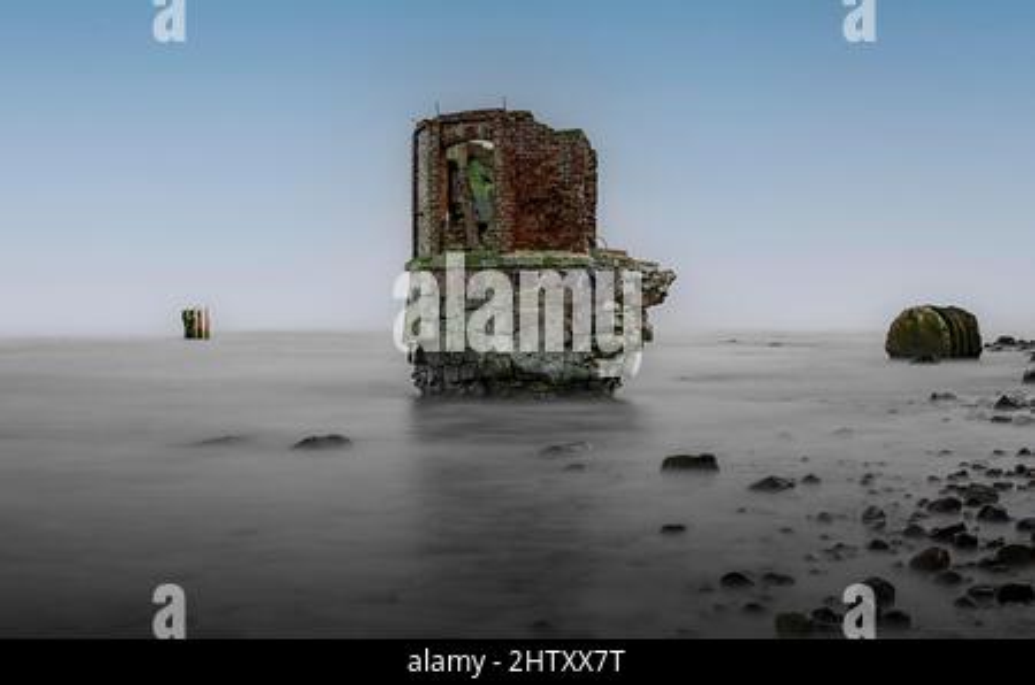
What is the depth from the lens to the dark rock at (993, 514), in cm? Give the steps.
Opposite edges: (976, 517), (1010, 517)
Physical size parallel to the image plane ≈ 25.9 cm
Size in pixels = 1010 - 976 = 34 px
Focal length ≈ 870 px
Depth = focal length × physical size / size in pixels = 870 × 25.9 / 34 = 662.7 cm
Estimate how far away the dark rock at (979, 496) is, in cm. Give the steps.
Opposite edges: (962, 497), (997, 490)
Physical size parallel to the image plane ≈ 30.1 cm
Size in pixels = √((997 - 962)² + (497 - 490)²) = 36 px
Depth = focal length × physical size / size in pixels = 870 × 30.1 / 36 = 727.4 cm
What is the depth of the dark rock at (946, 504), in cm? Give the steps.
Opposite edges: (926, 504), (962, 504)
Physical size parallel to the image plane ≈ 29.0 cm
Size in pixels = 962 - 926 = 36 px
Depth = focal length × physical size / size in pixels = 870 × 29.0 / 36 = 700.8 cm
